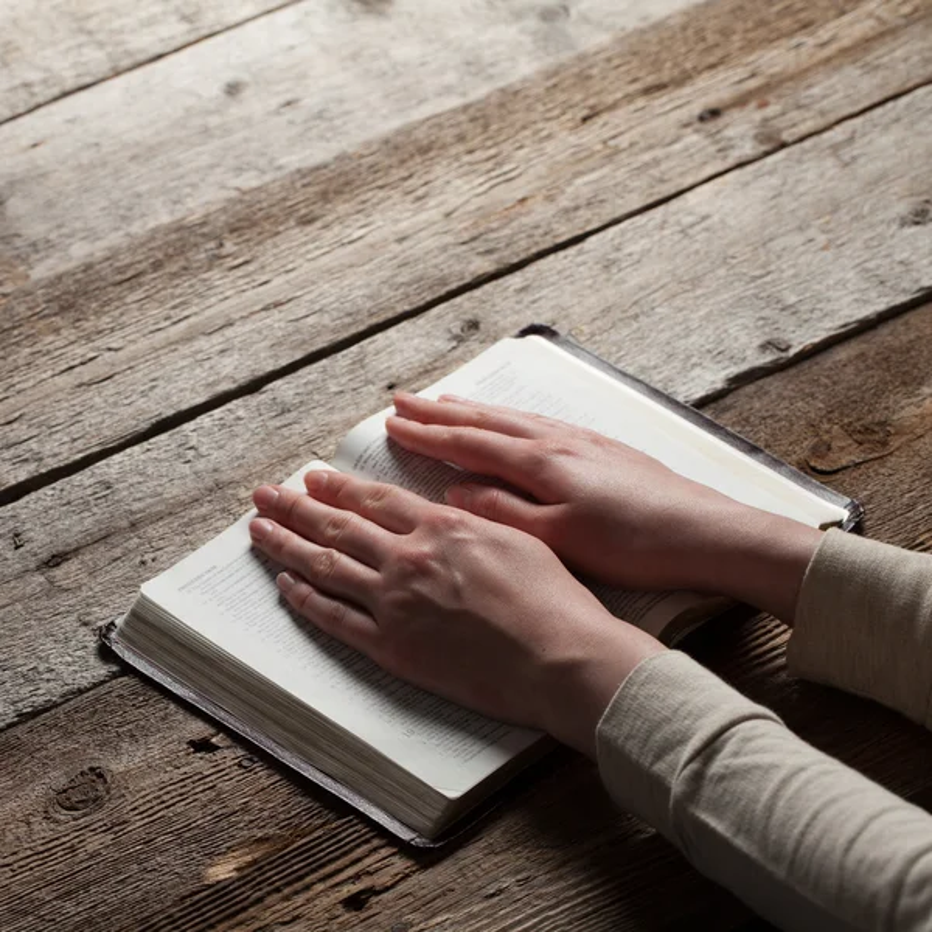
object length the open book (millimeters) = 260
